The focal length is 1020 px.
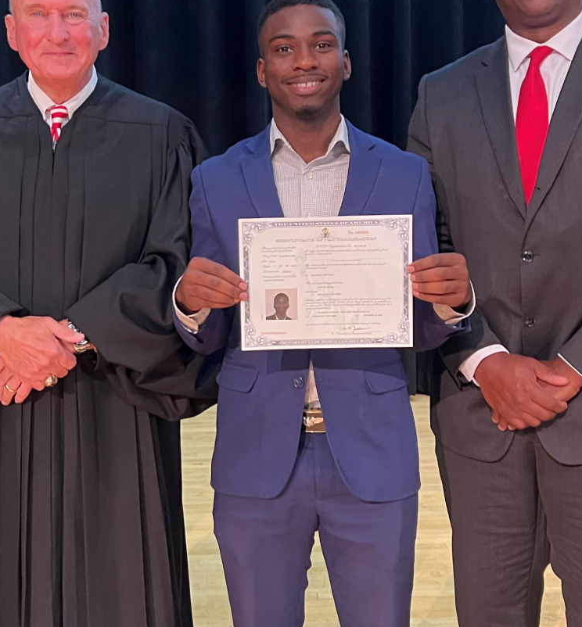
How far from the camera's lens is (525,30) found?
6.64 ft

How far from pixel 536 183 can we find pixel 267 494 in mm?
780

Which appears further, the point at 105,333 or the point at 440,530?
the point at 440,530

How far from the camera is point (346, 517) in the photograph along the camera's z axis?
1841 mm

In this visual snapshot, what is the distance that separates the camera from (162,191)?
205cm

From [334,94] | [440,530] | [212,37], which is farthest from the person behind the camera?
[212,37]

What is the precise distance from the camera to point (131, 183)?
79.8 inches

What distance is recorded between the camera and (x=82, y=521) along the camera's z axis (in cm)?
200

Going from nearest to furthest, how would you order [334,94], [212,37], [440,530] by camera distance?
[334,94]
[440,530]
[212,37]

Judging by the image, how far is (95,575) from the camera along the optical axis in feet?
6.58

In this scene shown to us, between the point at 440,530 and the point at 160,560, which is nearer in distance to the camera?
the point at 160,560

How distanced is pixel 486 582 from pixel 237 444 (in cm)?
62

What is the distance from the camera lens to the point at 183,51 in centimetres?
641

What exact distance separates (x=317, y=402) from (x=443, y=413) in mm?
334

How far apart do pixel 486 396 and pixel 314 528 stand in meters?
0.41

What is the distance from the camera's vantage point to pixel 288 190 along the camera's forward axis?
6.22ft

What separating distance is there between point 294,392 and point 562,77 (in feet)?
2.71

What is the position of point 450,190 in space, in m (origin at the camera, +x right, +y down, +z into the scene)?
(0.32, -0.25, 2.04)

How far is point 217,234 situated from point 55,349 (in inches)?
14.3

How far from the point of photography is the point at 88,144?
203 centimetres

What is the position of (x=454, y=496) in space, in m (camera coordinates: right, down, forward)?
(0.34, 0.38, 2.10)

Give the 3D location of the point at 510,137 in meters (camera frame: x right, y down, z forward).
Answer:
(0.43, -0.34, 1.99)
